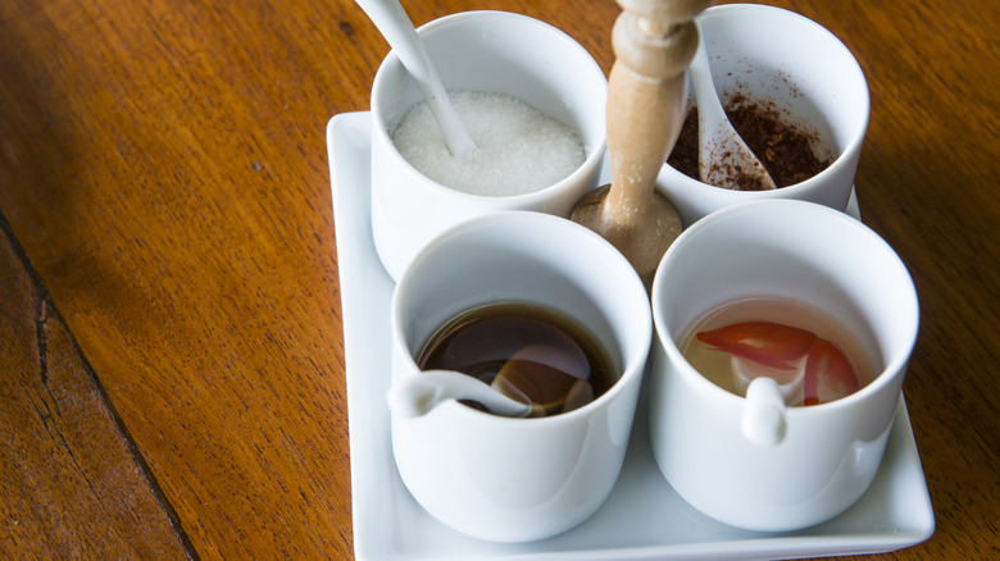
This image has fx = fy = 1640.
the condiment cup at pixel (516, 450) camera distance:
38.6cm
estimated depth of the rim of white cup at pixel (790, 206):
41.6cm
depth to the white plastic spoon at pixel (719, 133):
45.5cm
straight-line distance the sliced red chili pepper at pixel (762, 342) to the rim of white cup at pixel (790, 206):
4.1cm
farther of the sliced red chili pepper at pixel (762, 342) and the spot at pixel (301, 131):
the spot at pixel (301, 131)
the spot at pixel (714, 39) distance from lens:
46.6cm
depth to the spot at pixel (457, 359):
43.7cm
